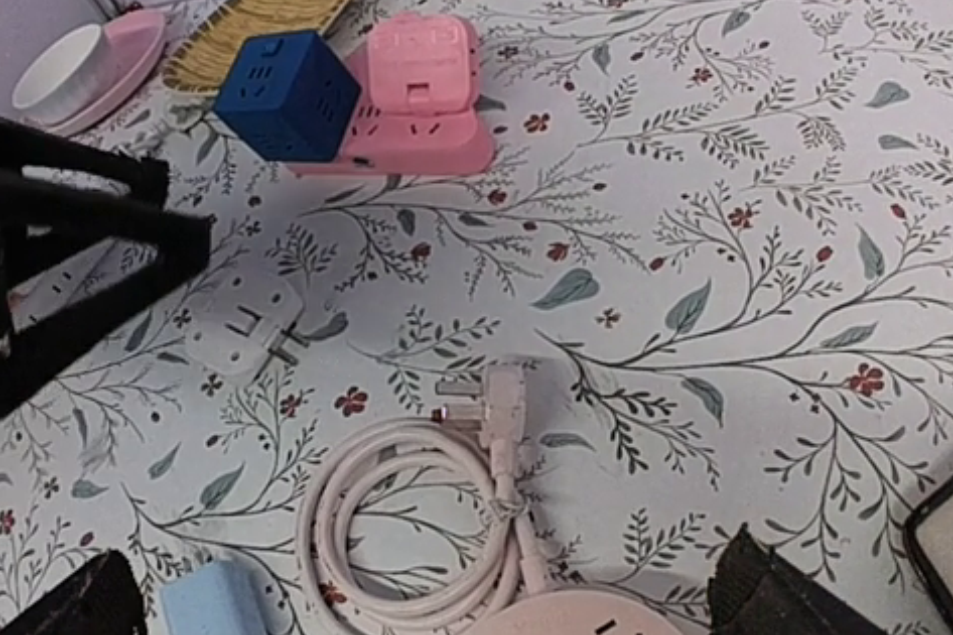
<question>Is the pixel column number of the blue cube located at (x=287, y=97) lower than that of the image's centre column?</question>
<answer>yes</answer>
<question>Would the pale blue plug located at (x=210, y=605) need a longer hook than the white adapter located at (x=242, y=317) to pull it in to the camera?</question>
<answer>no</answer>
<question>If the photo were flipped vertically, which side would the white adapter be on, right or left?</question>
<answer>left</answer>
